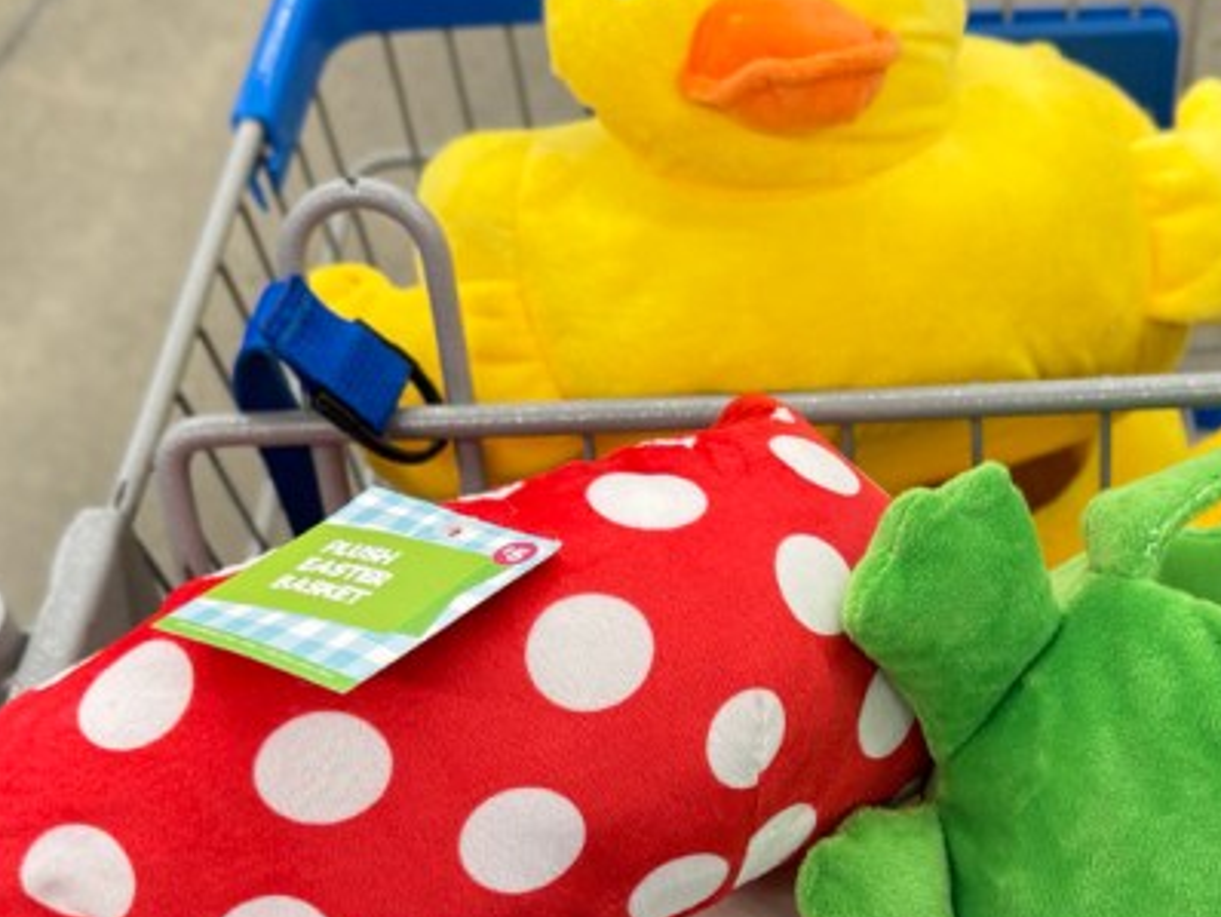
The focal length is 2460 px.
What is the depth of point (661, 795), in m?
0.54
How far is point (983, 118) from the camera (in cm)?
76.9
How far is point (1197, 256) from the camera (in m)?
0.80
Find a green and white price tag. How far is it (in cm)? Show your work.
Location: (360, 590)
Endpoints: (161, 627), (553, 541)
Span in the image = sqrt((553 - 161)^2 + (627 - 541)^2) = 401 px
True span ≈ 8.8 cm
Depth = focal length * true span / span in the image = 2460 * 8.8 / 401 = 54.0 cm
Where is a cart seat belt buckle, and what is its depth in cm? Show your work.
Location: (323, 384)
Endpoints: (274, 283), (378, 455)
Span in the image = sqrt((378 - 274)^2 + (455 - 283)^2) = 201 px
True span ≈ 5.4 cm
Depth = focal length * true span / span in the image = 2460 * 5.4 / 201 = 66.1 cm
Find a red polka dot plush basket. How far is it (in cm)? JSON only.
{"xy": [397, 795], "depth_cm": 52.2}
